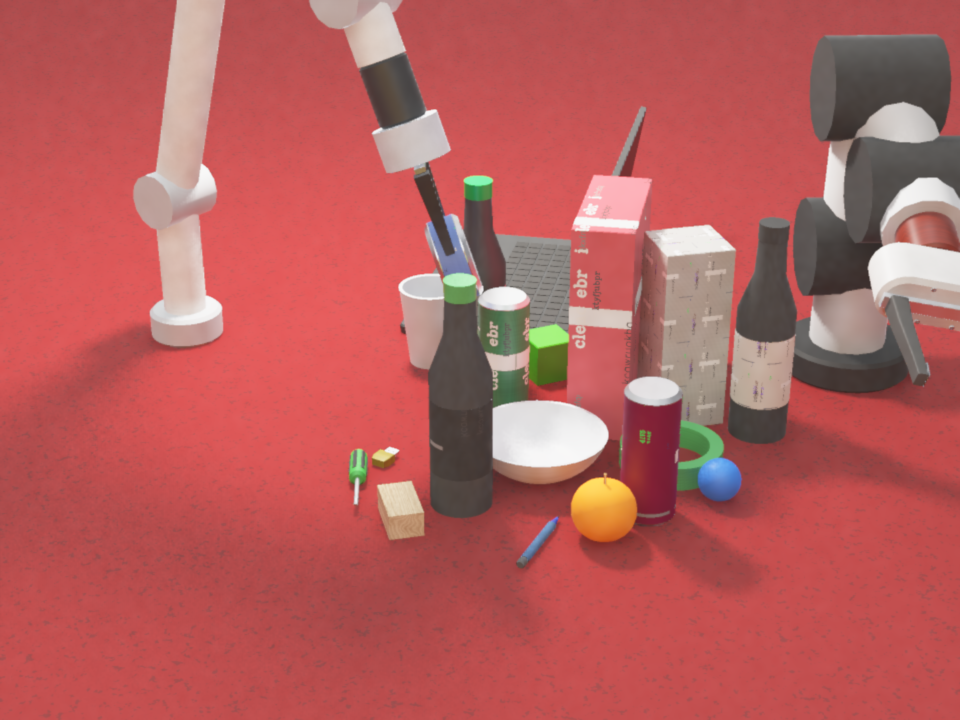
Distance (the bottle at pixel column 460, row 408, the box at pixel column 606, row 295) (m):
0.21
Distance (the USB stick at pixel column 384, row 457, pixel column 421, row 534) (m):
0.14
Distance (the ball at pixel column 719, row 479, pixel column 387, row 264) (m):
0.70
